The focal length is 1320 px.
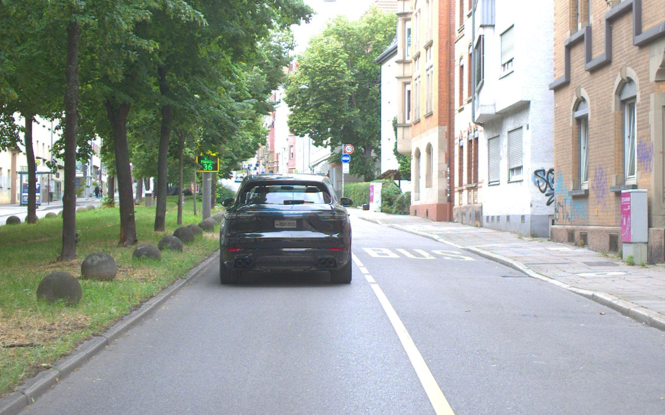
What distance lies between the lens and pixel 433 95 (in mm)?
61600

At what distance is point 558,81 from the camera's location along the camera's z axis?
3658cm

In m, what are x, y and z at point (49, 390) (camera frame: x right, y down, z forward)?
(-1.99, 1.28, 9.27)

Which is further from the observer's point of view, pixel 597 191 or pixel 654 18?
pixel 597 191

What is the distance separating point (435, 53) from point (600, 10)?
31.1 m

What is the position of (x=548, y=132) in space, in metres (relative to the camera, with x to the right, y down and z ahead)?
(6.02, -2.06, 36.60)

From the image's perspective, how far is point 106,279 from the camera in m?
17.7

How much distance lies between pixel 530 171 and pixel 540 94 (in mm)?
3164

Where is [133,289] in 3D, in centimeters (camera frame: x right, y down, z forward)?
(-254, 103, 1681)

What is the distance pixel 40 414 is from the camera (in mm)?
8751

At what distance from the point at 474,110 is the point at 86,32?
33.0 meters

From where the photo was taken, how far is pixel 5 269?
62.4ft

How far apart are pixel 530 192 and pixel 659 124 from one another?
13.7 meters

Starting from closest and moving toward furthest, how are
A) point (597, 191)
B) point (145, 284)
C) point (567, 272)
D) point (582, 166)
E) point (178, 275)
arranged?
point (145, 284)
point (178, 275)
point (567, 272)
point (597, 191)
point (582, 166)

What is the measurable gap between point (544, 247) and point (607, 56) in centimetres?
470

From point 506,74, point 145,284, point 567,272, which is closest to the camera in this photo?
point 145,284

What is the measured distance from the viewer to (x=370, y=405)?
29.7ft

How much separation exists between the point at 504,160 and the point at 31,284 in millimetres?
28527

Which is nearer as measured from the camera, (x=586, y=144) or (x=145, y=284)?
(x=145, y=284)

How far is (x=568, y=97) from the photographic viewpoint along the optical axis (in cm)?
3332

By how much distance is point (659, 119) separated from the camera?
2469cm

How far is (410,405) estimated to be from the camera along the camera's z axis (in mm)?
9189

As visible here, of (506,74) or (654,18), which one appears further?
(506,74)
